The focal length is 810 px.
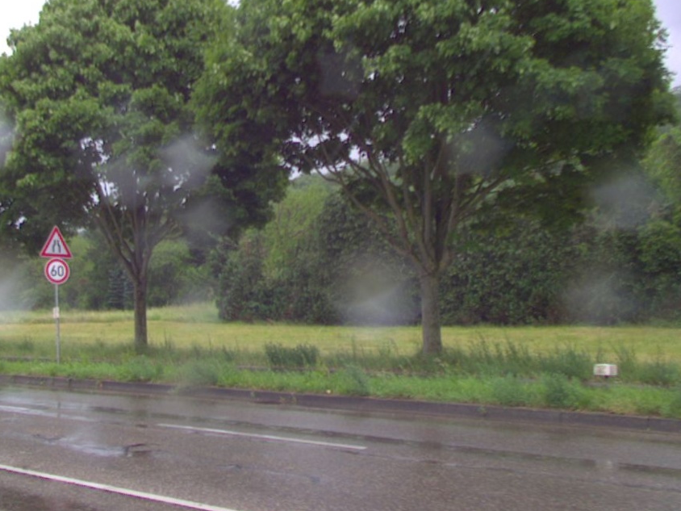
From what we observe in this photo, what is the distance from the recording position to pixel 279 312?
188ft

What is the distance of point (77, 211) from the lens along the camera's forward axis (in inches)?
999

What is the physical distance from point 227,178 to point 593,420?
13793mm

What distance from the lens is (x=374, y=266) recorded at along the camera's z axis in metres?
54.4

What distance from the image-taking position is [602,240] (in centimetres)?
4624

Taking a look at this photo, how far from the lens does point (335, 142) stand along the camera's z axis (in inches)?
842

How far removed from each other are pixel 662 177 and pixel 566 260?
1202 inches

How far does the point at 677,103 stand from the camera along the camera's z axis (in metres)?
16.4

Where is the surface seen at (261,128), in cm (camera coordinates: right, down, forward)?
(-174, -267, 1754)

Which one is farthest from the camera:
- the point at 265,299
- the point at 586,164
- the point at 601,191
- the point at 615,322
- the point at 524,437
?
the point at 265,299

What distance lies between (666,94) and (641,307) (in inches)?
1174

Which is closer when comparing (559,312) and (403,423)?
(403,423)

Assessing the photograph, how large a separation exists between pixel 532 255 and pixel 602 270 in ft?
13.5

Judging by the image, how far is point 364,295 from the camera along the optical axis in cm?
5401

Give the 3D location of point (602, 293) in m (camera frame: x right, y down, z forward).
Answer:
(13.43, 2.01, 45.52)

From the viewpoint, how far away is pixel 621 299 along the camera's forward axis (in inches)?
1786

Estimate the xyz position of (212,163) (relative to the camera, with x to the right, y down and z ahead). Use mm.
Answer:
(-3426, -2395, 21292)

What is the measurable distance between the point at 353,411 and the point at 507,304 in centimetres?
3703

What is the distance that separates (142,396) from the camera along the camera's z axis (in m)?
14.8

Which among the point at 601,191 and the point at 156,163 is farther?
the point at 156,163

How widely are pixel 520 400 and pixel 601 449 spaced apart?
3.80 ft

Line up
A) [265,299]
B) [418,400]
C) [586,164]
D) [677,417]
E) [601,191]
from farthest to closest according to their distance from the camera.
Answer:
[265,299]
[586,164]
[601,191]
[418,400]
[677,417]

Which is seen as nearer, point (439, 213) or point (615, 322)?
point (439, 213)
